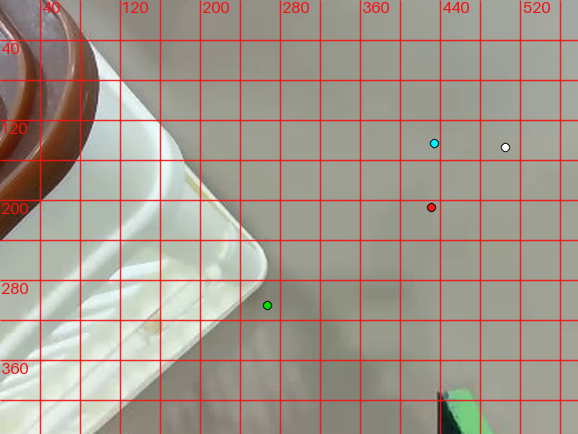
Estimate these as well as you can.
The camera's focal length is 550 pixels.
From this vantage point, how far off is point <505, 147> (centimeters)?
28.2
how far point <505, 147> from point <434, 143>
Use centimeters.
3.9
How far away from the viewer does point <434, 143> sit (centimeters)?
28.5
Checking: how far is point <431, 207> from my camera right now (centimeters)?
27.8
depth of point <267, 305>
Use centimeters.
27.5
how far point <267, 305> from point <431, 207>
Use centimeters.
9.8
